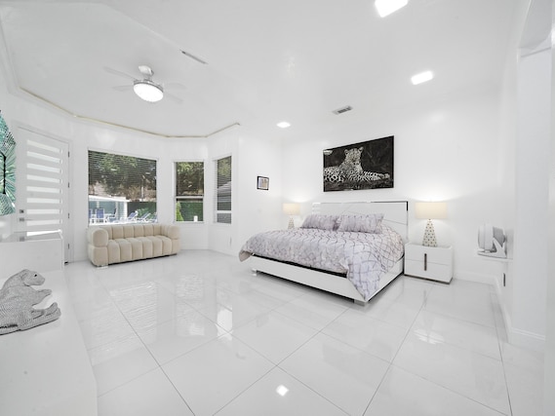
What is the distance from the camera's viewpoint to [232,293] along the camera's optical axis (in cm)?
274

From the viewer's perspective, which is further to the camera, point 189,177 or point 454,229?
point 189,177

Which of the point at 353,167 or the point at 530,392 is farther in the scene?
the point at 353,167

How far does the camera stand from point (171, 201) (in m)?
5.48

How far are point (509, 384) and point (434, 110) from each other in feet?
12.0

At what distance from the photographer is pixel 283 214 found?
5.73 metres

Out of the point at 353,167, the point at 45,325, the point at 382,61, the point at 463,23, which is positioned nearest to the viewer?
the point at 45,325

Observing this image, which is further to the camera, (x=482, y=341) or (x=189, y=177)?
(x=189, y=177)

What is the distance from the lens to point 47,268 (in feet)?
7.25

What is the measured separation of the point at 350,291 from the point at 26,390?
2.41 m

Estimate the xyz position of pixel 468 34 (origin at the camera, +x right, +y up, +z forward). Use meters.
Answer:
(1.89, 1.73, 2.27)

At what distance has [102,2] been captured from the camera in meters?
1.82

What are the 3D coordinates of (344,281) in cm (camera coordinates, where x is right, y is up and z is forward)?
(74, -82, 250)

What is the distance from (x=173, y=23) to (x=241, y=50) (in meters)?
0.69

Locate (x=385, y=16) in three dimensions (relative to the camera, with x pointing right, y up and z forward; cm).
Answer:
(96, 171, 201)

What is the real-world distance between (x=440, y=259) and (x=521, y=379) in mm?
1971

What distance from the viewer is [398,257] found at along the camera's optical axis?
3341mm

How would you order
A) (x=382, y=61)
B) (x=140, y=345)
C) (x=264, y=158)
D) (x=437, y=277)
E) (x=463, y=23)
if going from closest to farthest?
(x=140, y=345), (x=463, y=23), (x=382, y=61), (x=437, y=277), (x=264, y=158)

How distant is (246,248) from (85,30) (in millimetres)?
3158

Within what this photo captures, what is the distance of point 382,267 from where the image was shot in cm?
267

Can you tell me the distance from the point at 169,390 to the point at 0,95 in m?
3.60

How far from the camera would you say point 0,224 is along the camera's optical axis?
231cm

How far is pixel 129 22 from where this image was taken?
6.73 feet
